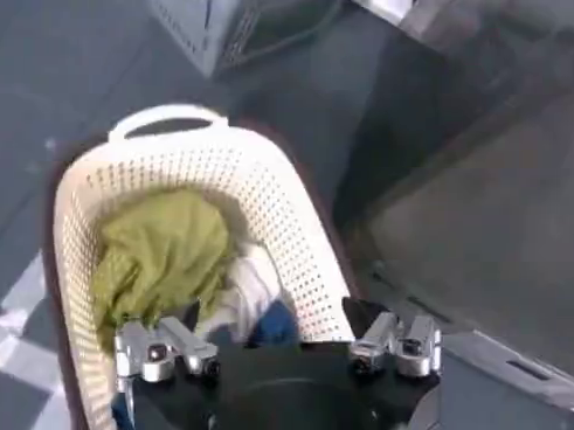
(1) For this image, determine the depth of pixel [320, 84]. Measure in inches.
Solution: 25.3 inches
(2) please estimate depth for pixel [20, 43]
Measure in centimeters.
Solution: 51.5 centimeters
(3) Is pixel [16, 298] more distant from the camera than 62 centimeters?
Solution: Nope
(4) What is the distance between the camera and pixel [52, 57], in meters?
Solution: 0.519 meters
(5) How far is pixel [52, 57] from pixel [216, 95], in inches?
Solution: 9.4 inches
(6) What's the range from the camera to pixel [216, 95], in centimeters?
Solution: 57.1 centimeters
